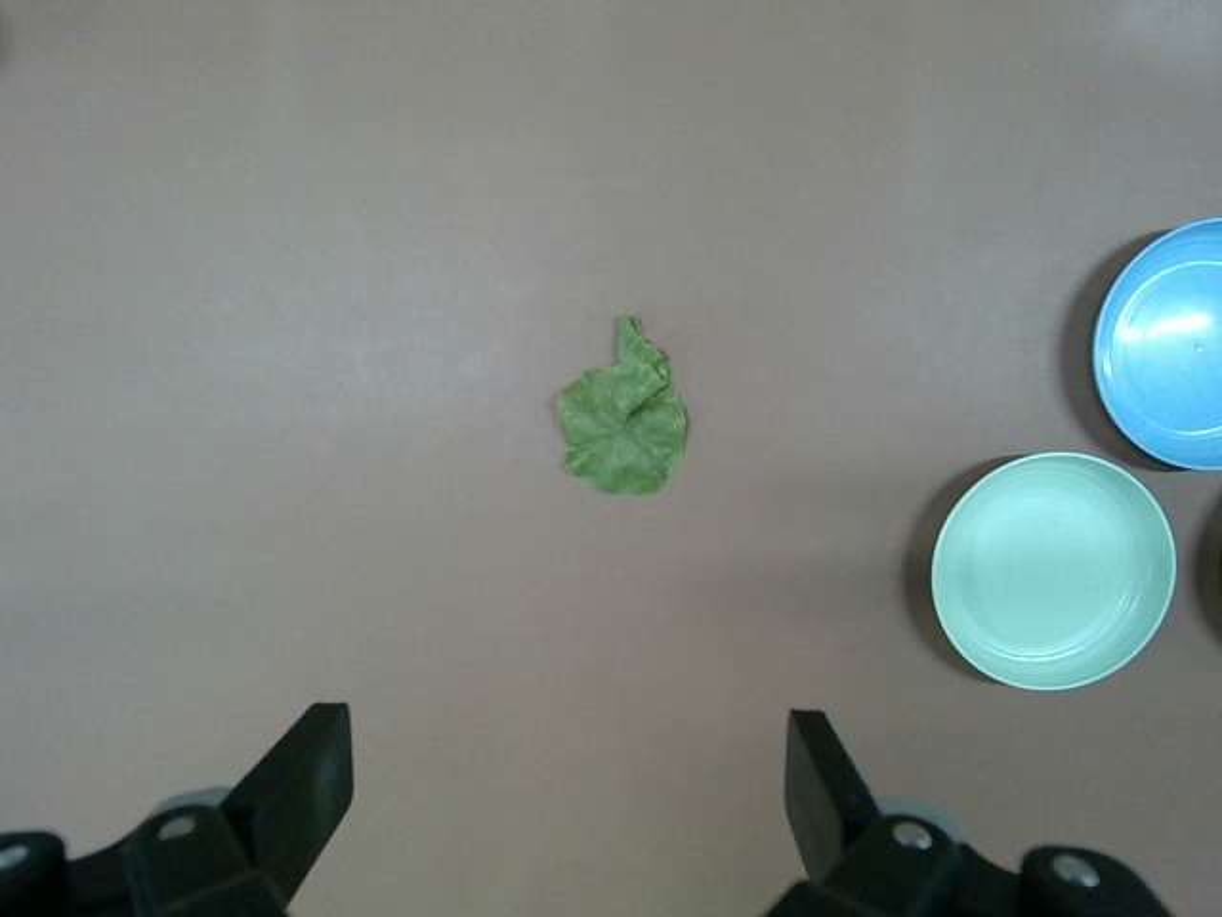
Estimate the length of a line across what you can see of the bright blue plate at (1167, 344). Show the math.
Actual span: about 17.4 cm
Edges: (1157, 239), (1157, 459)
Apparent span = 459 - 239 = 220 px
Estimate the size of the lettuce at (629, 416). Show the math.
Actual span: about 11.9 cm
Edges: (579, 478), (670, 367)
Apparent span = sqrt((670 - 579)^2 + (478 - 367)^2) = 144 px
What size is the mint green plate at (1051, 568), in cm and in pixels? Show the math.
Actual span: about 19.8 cm
Edges: (930, 572), (1175, 572)
Apparent span = 1175 - 930 = 245 px
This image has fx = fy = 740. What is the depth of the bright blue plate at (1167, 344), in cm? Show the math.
Depth = focal length * actual span / apparent span = 740 * 17.4 / 220 = 58.5 cm
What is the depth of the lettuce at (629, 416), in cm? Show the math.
Depth = focal length * actual span / apparent span = 740 * 11.9 / 144 = 61.2 cm
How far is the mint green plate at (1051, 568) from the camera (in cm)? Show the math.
Depth = focal length * actual span / apparent span = 740 * 19.8 / 245 = 59.8 cm
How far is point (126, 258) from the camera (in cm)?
61.2
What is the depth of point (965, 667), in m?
0.63
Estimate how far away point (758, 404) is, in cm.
61.6
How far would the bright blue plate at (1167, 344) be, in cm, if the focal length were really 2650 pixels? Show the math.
Depth = focal length * actual span / apparent span = 2650 * 17.4 / 220 = 209.6 cm
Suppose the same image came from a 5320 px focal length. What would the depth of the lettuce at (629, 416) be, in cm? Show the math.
Depth = focal length * actual span / apparent span = 5320 * 11.9 / 144 = 439.6 cm
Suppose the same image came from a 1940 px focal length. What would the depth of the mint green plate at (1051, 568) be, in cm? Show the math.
Depth = focal length * actual span / apparent span = 1940 * 19.8 / 245 = 156.8 cm
